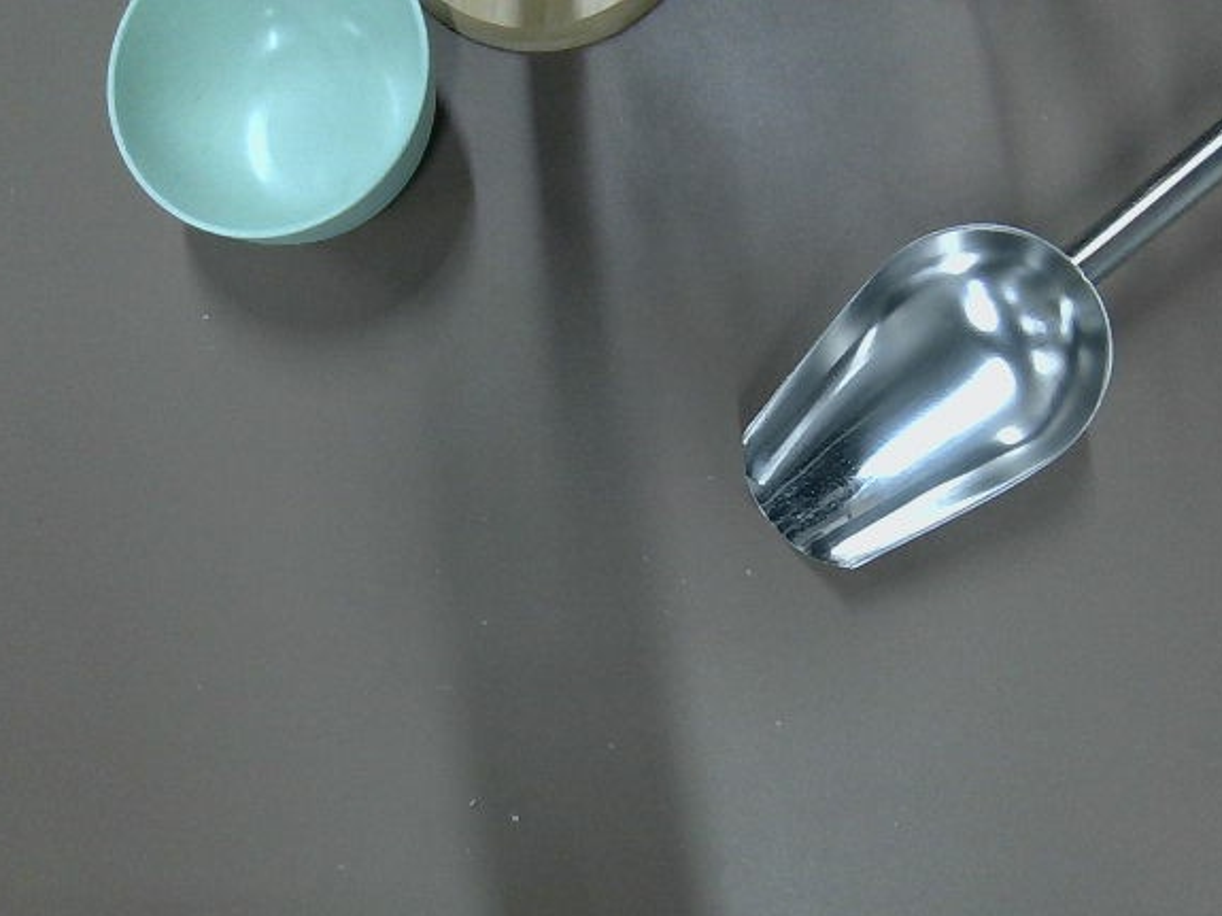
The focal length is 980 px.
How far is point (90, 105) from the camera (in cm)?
46.1
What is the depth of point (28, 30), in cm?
46.7
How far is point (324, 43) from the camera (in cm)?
44.0
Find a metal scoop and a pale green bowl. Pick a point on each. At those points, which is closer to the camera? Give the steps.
Metal scoop: at (961, 370), depth ≈ 38.5 cm
Pale green bowl: at (270, 120), depth ≈ 44.3 cm
Compare the depths: 38.5 < 44.3
Answer: metal scoop
